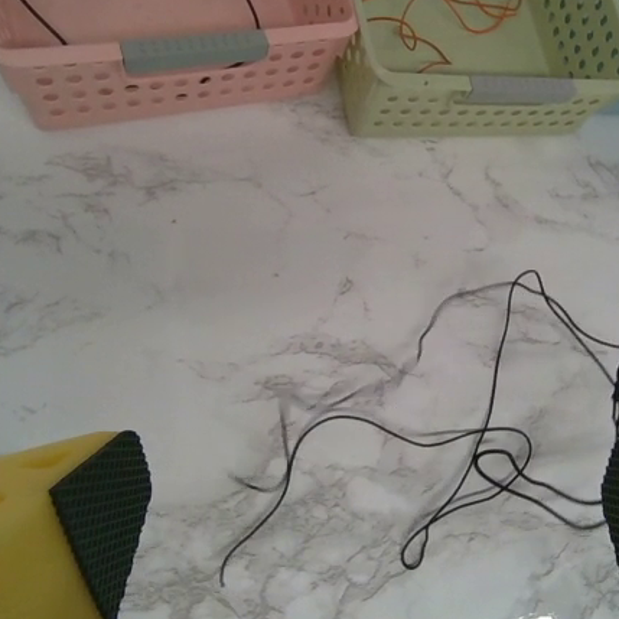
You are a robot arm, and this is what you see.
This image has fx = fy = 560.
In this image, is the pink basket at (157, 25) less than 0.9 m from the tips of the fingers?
yep
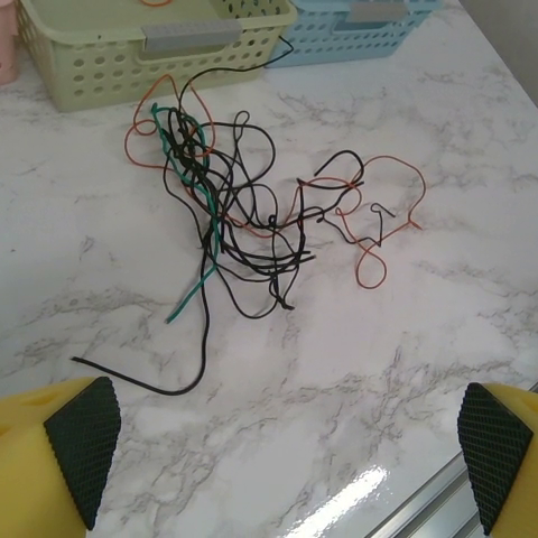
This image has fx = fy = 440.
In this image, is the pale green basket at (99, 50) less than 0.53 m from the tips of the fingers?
yep
